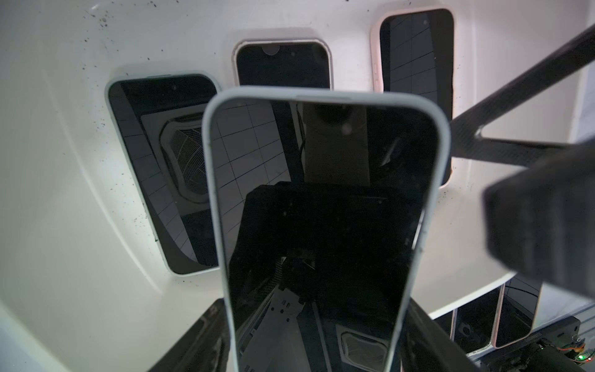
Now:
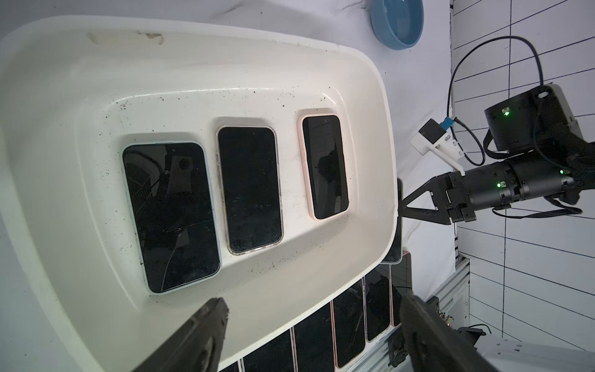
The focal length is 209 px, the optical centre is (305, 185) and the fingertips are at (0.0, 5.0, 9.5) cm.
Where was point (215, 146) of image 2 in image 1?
[234, 79]
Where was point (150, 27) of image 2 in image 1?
out of view
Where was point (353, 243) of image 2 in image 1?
[454, 245]
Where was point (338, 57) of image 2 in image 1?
out of view
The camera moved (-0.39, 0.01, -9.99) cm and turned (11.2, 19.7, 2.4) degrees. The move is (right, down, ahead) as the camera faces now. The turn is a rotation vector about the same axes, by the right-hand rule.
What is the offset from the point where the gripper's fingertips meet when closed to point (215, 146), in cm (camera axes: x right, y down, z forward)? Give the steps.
Same point in image 1: (234, 79)
Lens distortion: small
Corrected for the turn = (234, 79) rotated by (-11.2, -19.7, -2.4) degrees = (145, 116)
Disparity in x = 145 - 215 = -70 px
Pixels from centre = 145 - 305 = -160 px
Depth = (focal length * move right - pixels from centre * move ahead) / disparity = (209 * (-0.39) - (-160) * (-9.99)) / (-70) = (-81.51 - 1598.4) / (-70) = -1679.91 / (-70) = 24.0 cm
Right of the camera: about -10.3 cm
Down from the camera: about -4.2 cm
From the fingertips = (right, down, depth) - fingertips = (-10.3, -4.2, 24.0) - (0.0, 5.0, 9.5) = (-10.3, -9.2, 14.5) cm
Would the fingertips close on that exact spot? no
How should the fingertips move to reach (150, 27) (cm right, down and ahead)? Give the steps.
Same point in image 1: out of view, so can't triangulate
Depth by eye: about 14.8 cm
Right of the camera: about -11.0 cm
Down from the camera: about -10.5 cm
From the fingertips = (right, down, depth) - fingertips = (-11.0, -10.5, 14.8) - (0.0, 5.0, 9.5) = (-11.0, -15.5, 5.3) cm
Would the fingertips close on that exact spot? no
